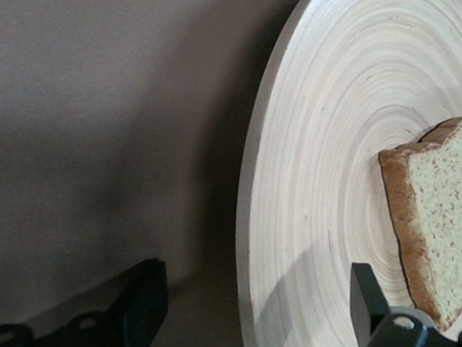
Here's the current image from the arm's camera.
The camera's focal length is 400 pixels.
Query: If the plate at (339, 147) swapped spots with whatever lies at the centre of the frame, would the plate at (339, 147) head right or left?
Result: left
Query: Pushed sideways the short way to the frame's border, which border does the plate at (339, 147) hit, right or left?
Result: right
